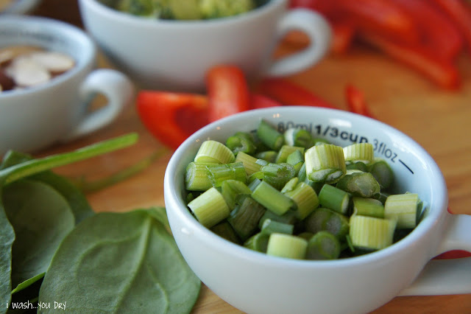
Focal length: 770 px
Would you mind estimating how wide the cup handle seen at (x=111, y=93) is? Close to 1.8 cm.
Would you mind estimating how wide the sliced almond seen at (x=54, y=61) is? Close to 0.8 cm.
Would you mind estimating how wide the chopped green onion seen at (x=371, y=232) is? Close to 1.2 cm.
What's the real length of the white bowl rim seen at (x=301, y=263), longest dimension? About 7.6 cm, I think.
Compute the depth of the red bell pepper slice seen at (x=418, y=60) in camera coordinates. Somewhere near 35.7 cm.
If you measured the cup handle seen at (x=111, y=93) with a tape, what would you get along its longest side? I make the cup handle seen at (x=111, y=93) about 3.4 cm.
